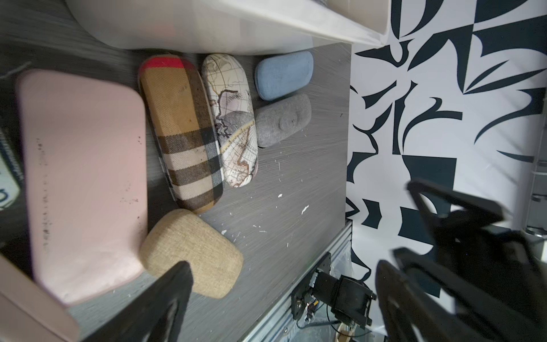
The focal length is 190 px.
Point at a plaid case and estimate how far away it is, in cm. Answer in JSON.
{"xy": [173, 90], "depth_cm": 17.5}
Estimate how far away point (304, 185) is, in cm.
46.7
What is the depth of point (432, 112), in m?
0.582
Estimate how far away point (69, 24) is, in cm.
14.9
